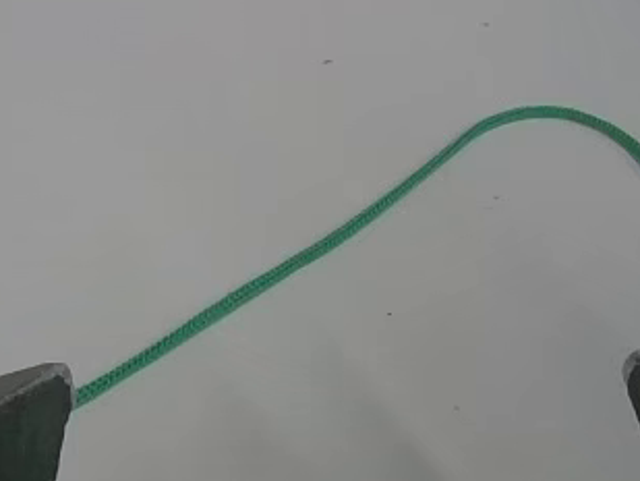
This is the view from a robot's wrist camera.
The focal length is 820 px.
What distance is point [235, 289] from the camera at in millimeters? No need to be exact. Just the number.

175

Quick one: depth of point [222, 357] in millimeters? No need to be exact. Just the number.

164

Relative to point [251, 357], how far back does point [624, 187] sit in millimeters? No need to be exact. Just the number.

50

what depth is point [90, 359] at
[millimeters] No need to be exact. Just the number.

160

